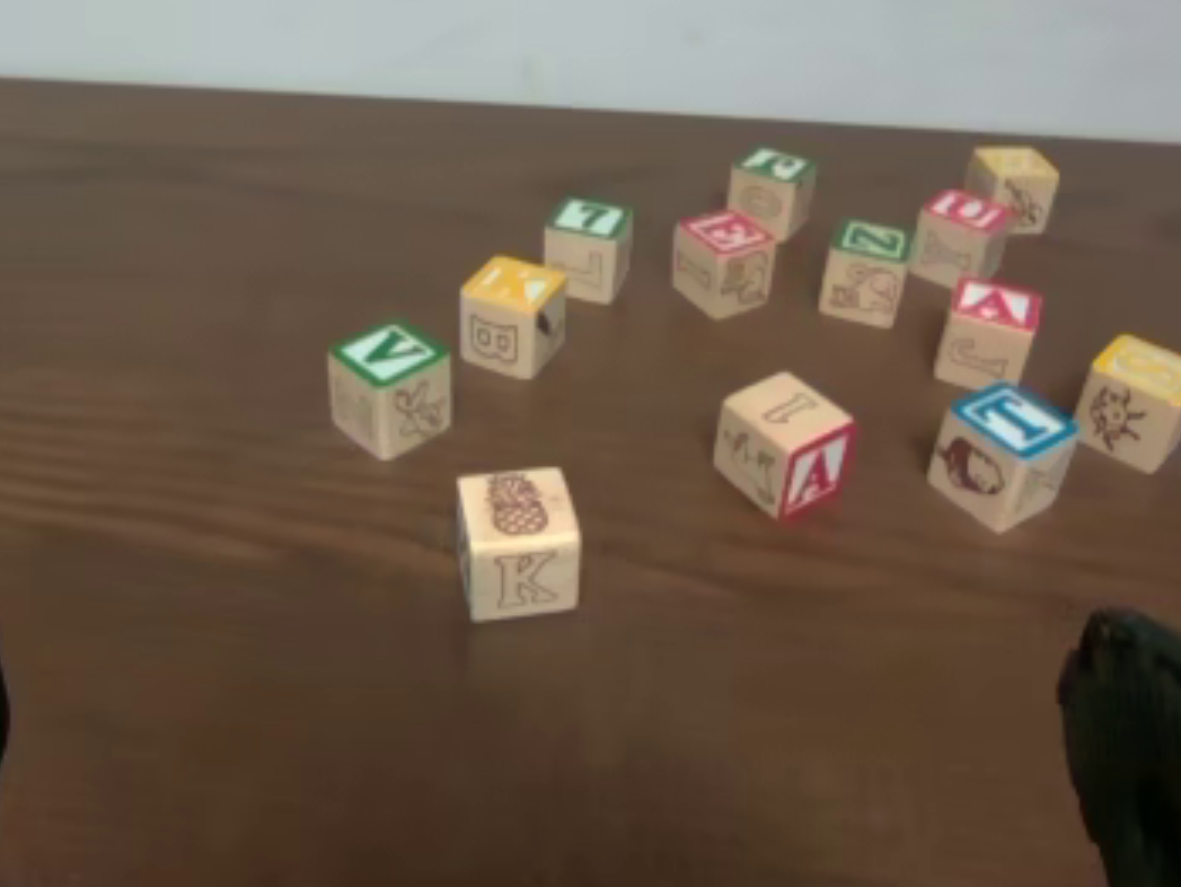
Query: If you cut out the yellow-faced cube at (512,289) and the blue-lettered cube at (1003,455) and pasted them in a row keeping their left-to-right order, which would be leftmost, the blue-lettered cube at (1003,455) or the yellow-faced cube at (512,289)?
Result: the yellow-faced cube
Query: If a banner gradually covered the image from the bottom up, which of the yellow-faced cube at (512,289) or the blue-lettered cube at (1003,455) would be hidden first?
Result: the blue-lettered cube
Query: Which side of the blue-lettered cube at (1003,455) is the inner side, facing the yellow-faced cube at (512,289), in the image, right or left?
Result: left
